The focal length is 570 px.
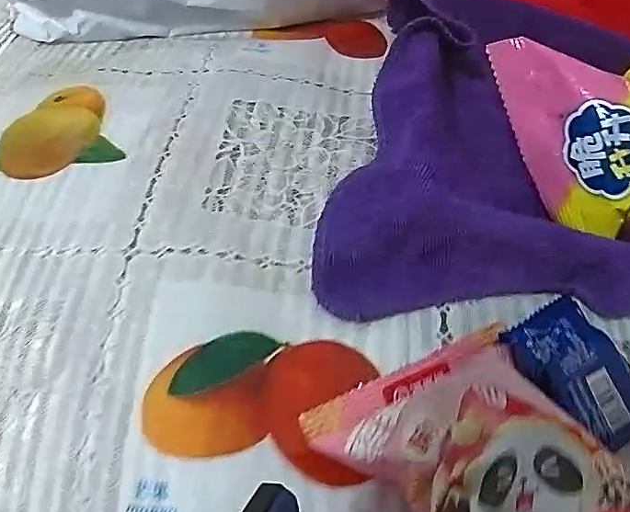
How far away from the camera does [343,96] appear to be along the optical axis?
0.948 ft

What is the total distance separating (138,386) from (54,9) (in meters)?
0.251

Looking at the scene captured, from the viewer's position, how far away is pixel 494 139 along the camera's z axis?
0.887ft

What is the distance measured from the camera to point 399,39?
0.261 meters

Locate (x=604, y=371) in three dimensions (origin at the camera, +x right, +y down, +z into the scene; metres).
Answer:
(0.100, 0.039, 0.175)

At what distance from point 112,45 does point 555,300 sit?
0.283m

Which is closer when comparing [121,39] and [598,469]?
[598,469]

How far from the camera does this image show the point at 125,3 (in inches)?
11.65

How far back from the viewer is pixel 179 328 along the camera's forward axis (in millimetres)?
196

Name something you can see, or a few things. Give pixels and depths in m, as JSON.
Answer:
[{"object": "panda snack bag", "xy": [519, 489], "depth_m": 0.123}, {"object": "purple towel", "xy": [463, 232], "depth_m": 0.190}, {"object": "pink-and-yellow bag", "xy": [601, 149], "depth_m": 0.191}, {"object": "small blue packet", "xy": [578, 369], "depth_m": 0.172}]

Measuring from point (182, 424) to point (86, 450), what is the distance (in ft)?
0.113

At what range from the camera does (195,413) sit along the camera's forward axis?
177mm

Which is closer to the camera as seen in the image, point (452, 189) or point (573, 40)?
point (452, 189)

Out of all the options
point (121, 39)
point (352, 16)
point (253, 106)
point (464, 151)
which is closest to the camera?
point (464, 151)

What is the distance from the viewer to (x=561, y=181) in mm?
211

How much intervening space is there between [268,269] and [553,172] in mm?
119

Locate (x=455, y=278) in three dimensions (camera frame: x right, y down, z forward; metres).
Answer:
(0.051, 0.008, 0.200)

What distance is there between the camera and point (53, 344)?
189 millimetres
